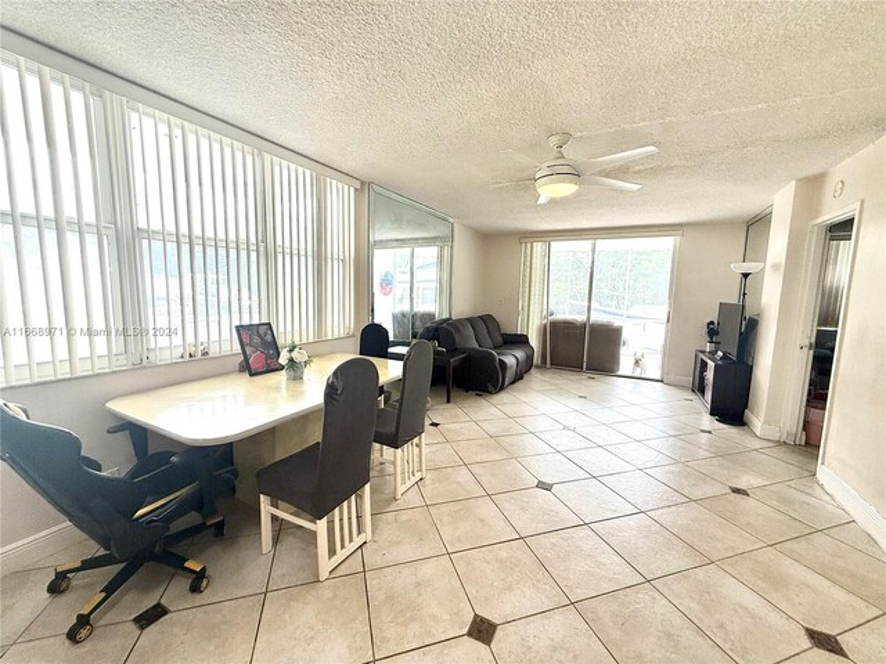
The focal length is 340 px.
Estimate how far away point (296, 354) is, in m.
2.37
